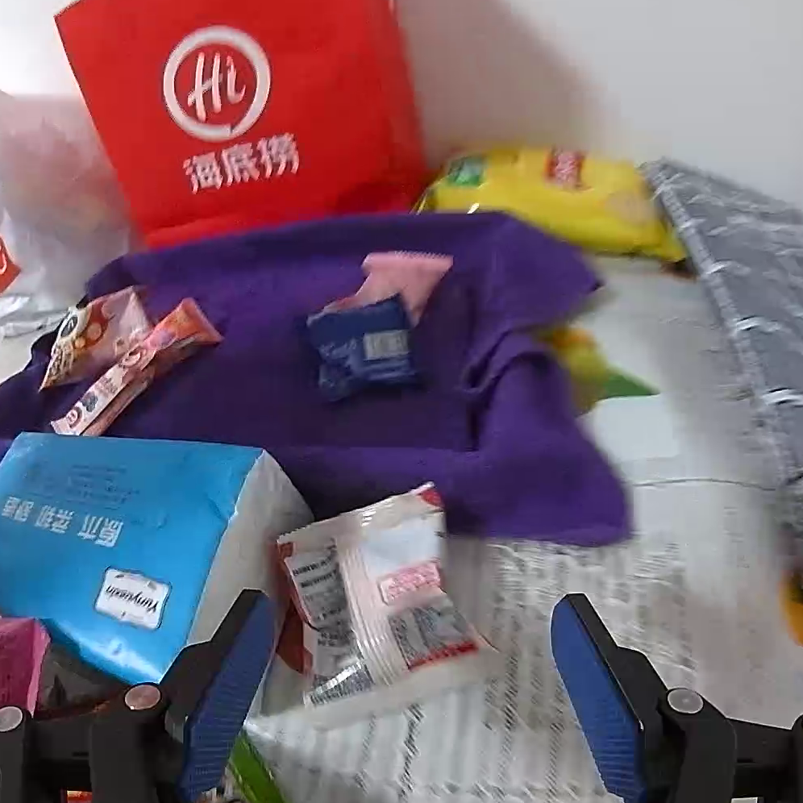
Operator: What's the minimum gripper opening that fits around the dark blue snack packet? Roughly is fine.
Robot: 4 cm
Operator: dist the dark blue snack packet at column 363, row 347 to the yellow chip bag at column 592, row 201? Roughly is fine.
Robot: 20 cm
Operator: How do the dark blue snack packet and the yellow chip bag at column 592, row 201 compare, which is closer to the camera?
Robot: the dark blue snack packet
